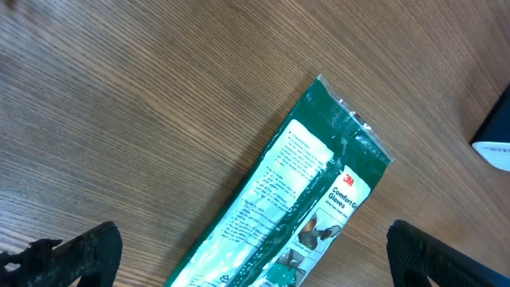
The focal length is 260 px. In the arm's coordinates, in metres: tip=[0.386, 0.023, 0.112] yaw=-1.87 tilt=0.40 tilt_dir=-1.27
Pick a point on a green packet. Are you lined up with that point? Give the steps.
Green packet: pixel (311, 180)
Going straight down, the gripper lands at: (203, 151)
Error right in the picture ≈ 0.093 m
Error up in the picture ≈ -0.030 m
Picture right, in the arm's axes = (cos(yaw), sin(yaw)) = (cos(-1.87), sin(-1.87)) = (-0.295, -0.956)
Picture up, in the arm's axes = (-sin(yaw), cos(yaw)) = (0.956, -0.295)
Move = error right * picture right + error up * picture up = 0.093 * (-0.295, -0.956) + (-0.030) * (0.956, -0.295) = (-0.056, -0.080) m
Goal = tip + move = (0.386, 0.023) + (-0.056, -0.080) = (0.330, -0.057) m
Length of the move = sqrt((-0.056)^2 + (-0.080)^2) = 0.098 m
Lined up (within 0.02 m)? 0.098 >= 0.02, so no
